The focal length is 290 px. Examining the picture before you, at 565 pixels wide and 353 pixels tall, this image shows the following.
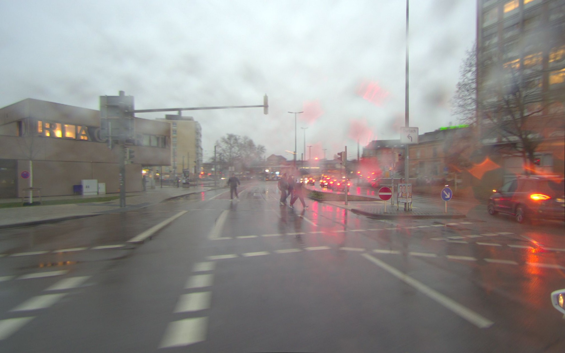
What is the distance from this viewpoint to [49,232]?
23.7 meters

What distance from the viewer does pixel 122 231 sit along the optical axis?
52.4 ft

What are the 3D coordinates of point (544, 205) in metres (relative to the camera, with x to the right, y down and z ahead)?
(9.04, 0.88, 10.08)

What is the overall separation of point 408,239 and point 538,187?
187 inches

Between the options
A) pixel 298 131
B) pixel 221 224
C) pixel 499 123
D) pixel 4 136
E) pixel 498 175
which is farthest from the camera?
pixel 298 131

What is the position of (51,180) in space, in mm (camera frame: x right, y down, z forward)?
(-19312, 162, 23973)

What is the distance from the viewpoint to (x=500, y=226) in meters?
9.60

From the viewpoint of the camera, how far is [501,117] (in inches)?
1023

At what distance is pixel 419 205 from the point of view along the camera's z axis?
1358 cm

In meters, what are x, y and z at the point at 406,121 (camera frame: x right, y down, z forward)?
(5.74, -2.59, 13.64)

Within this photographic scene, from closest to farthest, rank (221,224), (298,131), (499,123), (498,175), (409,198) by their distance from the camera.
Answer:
1. (221,224)
2. (409,198)
3. (499,123)
4. (498,175)
5. (298,131)

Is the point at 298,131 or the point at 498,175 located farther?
the point at 298,131

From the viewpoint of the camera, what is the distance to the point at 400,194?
12.5 m

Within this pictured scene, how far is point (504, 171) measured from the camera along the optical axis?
1651 inches

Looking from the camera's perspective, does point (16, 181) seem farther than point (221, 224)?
Yes

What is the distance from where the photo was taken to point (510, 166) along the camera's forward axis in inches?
1626

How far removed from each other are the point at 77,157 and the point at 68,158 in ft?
2.24

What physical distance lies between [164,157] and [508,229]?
31982 mm

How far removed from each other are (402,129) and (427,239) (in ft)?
16.2

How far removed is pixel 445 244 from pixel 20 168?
29.2 metres

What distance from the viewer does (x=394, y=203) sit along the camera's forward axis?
12564mm

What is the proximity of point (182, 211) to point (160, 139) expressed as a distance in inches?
962

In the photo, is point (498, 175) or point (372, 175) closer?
point (372, 175)
